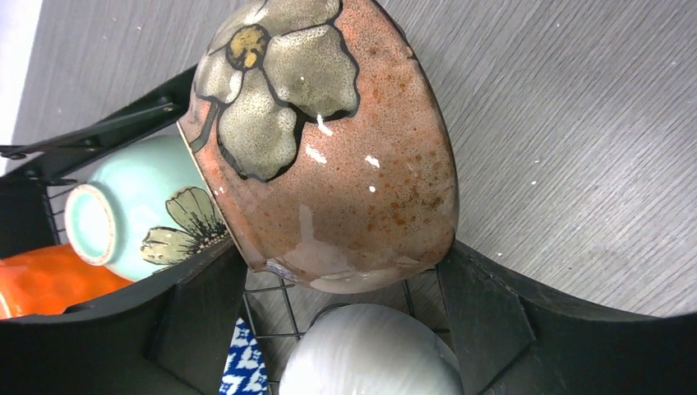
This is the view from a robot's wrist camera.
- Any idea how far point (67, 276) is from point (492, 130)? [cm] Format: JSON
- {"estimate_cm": 31.9}
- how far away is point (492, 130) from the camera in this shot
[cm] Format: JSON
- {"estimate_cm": 19.9}
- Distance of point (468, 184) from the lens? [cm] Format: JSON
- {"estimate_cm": 20.8}
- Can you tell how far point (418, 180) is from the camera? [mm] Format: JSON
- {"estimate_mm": 97}
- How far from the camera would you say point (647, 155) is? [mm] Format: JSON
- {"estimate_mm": 171}
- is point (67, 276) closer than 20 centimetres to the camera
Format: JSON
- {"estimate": false}
